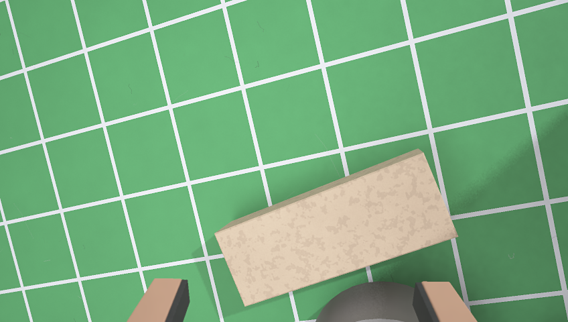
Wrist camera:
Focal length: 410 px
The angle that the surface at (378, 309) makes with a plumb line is 0°.
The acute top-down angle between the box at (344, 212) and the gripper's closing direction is 24°.
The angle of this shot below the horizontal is 76°.
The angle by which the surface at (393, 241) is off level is 0°.
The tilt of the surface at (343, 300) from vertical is 0°.
